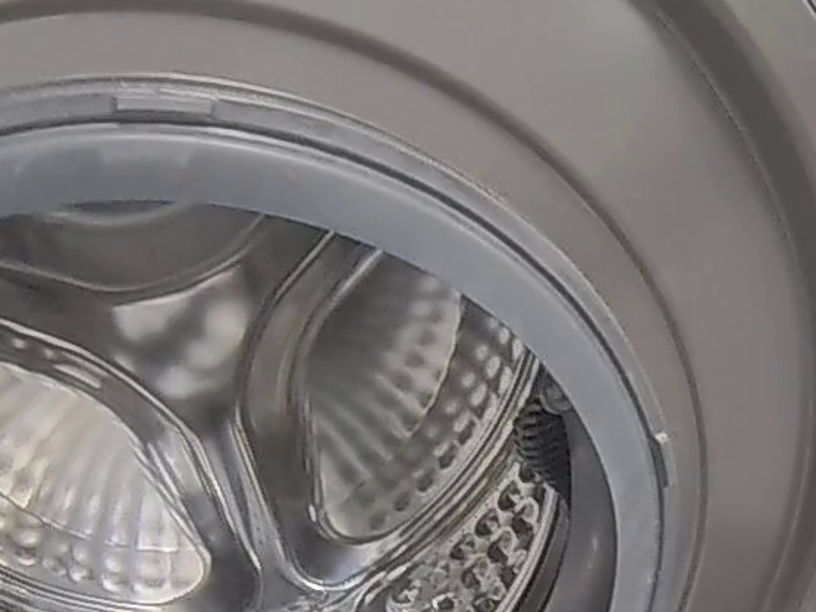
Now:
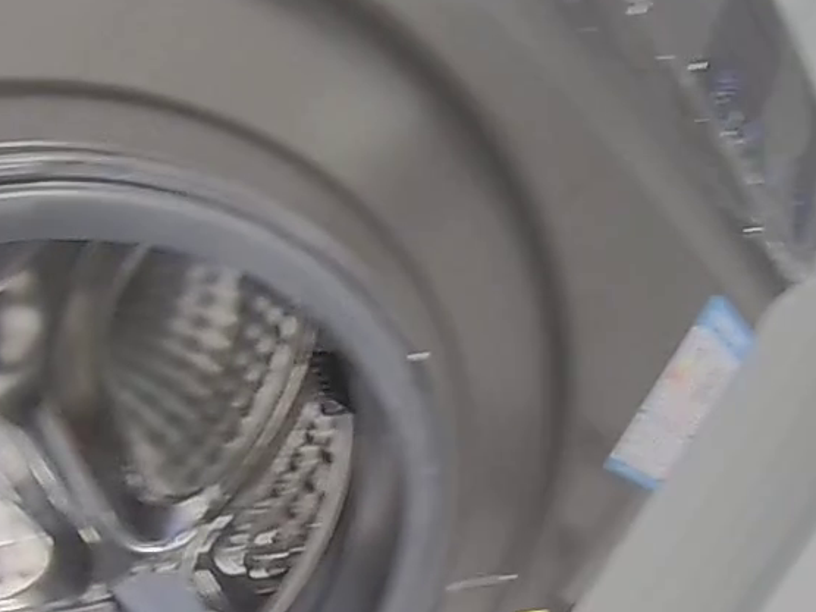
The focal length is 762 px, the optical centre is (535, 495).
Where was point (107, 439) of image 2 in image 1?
[293, 464]
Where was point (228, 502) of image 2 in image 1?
[406, 554]
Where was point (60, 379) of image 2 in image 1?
[253, 391]
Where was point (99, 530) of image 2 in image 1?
[263, 556]
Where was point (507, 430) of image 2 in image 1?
[748, 541]
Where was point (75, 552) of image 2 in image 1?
[236, 573]
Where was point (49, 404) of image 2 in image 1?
[236, 415]
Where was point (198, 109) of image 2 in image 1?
[437, 69]
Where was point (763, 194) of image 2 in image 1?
out of view
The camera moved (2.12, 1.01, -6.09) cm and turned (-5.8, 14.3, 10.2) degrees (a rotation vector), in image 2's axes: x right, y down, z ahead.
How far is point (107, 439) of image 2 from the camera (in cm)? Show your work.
In image 1: (293, 464)
Lens distortion: too large to triangulate
Depth by eye ≈ 51.5 cm
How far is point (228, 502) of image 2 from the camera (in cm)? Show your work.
In image 1: (406, 554)
Lens distortion: too large to triangulate
Depth by eye ≈ 62.1 cm
